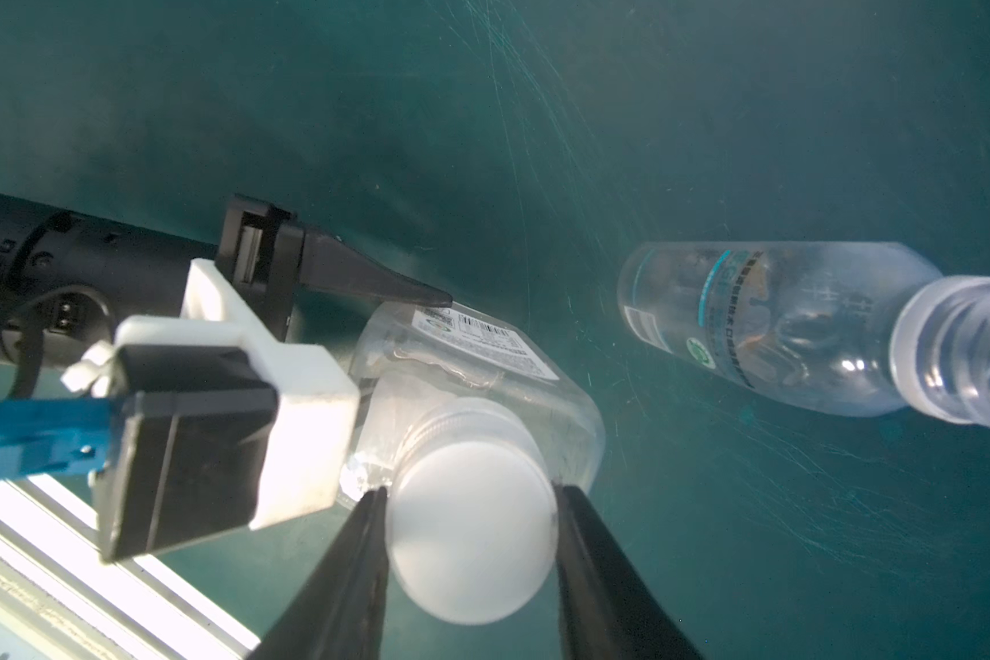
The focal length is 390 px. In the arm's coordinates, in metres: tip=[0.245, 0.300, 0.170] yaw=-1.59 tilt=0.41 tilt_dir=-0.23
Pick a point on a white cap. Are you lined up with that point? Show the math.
White cap: pixel (470, 520)
Spot straight below the gripper: (460, 514)
Offset right in the image: about 0.002 m
Offset up in the image: about 0.005 m
Image right, in the arm's axes = (cos(yaw), sin(yaw)) = (cos(-1.59), sin(-1.59)) = (-0.019, -1.000)
Image up, in the arm's axes = (-sin(yaw), cos(yaw)) = (1.000, -0.019)
Move = offset right * image right + offset up * image up = 0.002 * (-0.019, -1.000) + 0.005 * (1.000, -0.019) = (0.005, -0.002) m
Goal = tip + move = (0.245, 0.300) + (0.005, -0.002) = (0.250, 0.298) m
Length of the move = sqrt(0.005^2 + (-0.002)^2) = 0.005 m
Lined up (within 0.02 m)? 0.005 < 0.02, so yes
